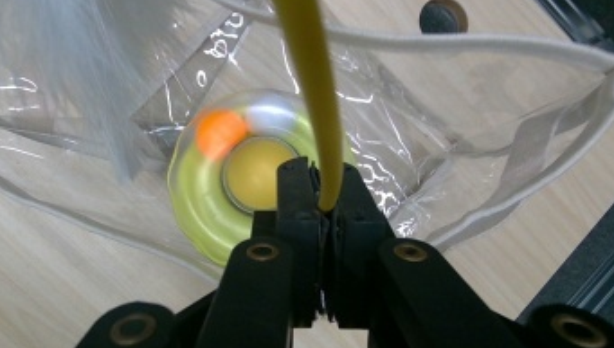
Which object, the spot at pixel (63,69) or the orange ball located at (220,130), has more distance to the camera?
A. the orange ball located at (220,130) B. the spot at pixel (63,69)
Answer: B. the spot at pixel (63,69)
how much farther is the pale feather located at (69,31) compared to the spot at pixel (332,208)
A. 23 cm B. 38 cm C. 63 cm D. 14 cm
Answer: A. 23 cm
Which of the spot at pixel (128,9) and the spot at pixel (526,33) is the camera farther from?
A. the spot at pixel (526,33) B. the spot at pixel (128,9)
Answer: A. the spot at pixel (526,33)
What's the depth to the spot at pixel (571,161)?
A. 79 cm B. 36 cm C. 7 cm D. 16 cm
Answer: D. 16 cm
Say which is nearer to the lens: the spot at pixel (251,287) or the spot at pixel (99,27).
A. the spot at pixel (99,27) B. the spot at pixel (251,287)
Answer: B. the spot at pixel (251,287)
